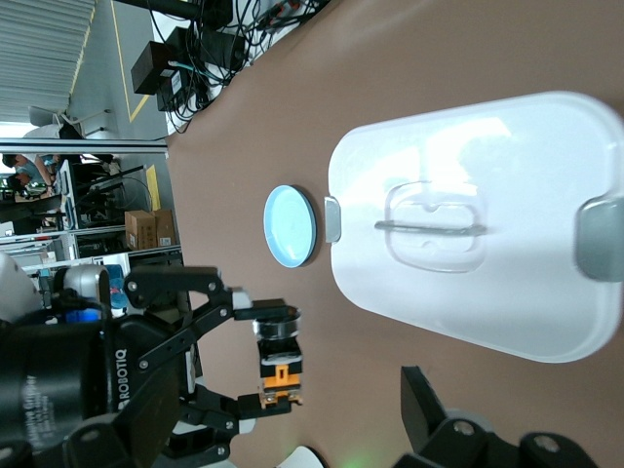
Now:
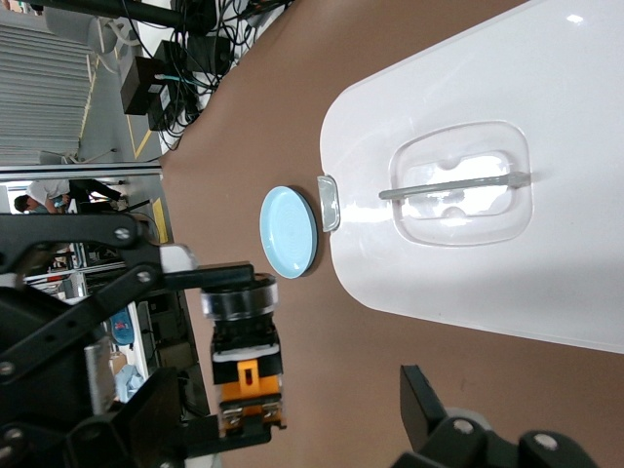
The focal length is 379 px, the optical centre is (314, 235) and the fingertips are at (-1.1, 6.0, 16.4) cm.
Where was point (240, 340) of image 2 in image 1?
[277, 351]
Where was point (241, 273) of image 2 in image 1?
[280, 311]
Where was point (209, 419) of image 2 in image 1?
[253, 397]
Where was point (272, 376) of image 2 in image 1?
[295, 374]
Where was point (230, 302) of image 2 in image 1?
[272, 329]
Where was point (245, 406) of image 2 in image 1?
[278, 390]
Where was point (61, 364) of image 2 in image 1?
[172, 361]
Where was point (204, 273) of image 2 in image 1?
[257, 310]
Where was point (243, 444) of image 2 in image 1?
[274, 413]
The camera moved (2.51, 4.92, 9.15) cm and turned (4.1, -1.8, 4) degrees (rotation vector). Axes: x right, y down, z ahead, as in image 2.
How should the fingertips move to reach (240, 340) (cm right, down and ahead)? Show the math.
Match in image 1: (277, 351)
Lens distortion: small
With the camera's turn undone = (277, 351) rotated by (-4.1, 1.8, -4) degrees = (298, 383)
Parallax in x = 298 - 240 = 58 px
Pixels from centre = 298 - 314 = -16 px
Depth = (focal length · move right - pixels from centre · move ahead) / parallax = (379 · 2.51 - (-16) · 9.15) / 58 = (951.29 - (-146.4)) / 58 = 1097.69 / 58 = 18.9 cm
Right of the camera = (x - centre x) · depth / focal length = (240 - 314) · 18.9 / 379 = -3.7 cm
Down from the camera = (y - centre y) · depth / focal length = (340 - 235) · 18.9 / 379 = 5.2 cm
From the fingertips = (right, down, depth) - fingertips = (-3.7, 5.2, 18.9) - (-1.1, 6.0, 16.4) = (-2.6, -0.8, 2.5) cm
If I closed now, would that point be between the fingertips? no
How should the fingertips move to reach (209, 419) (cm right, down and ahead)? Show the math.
Match in image 1: (253, 397)
Lens distortion: small
With the camera's turn undone = (253, 397) rotated by (-4.1, 1.8, -4) degrees = (276, 433)
Parallax in x = 276 - 209 = 67 px
Pixels from centre = 276 - 314 = -38 px
Depth = (focal length · move right - pixels from centre · move ahead) / parallax = (379 · 2.51 - (-38) · 9.15) / 67 = (951.29 - (-347.7)) / 67 = 1298.99 / 67 = 19.4 cm
Right of the camera = (x - centre x) · depth / focal length = (209 - 314) · 19.4 / 379 = -5.4 cm
Down from the camera = (y - centre y) · depth / focal length = (419 - 235) · 19.4 / 379 = 9.4 cm
From the fingertips = (right, down, depth) - fingertips = (-5.4, 9.4, 19.4) - (-1.1, 6.0, 16.4) = (-4.3, 3.4, 3.0) cm
If I closed now, would that point be between the fingertips? no
